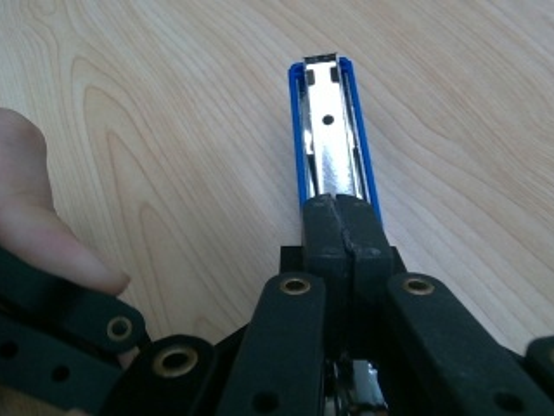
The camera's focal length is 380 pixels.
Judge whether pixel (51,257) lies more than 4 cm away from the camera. yes
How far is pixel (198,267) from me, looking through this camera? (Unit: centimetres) around 15.3 cm
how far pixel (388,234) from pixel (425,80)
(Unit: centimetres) around 8.6 cm
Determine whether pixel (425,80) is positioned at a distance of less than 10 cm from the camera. no
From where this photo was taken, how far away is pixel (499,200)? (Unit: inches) around 5.8 in
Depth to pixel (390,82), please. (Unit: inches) around 7.2 in
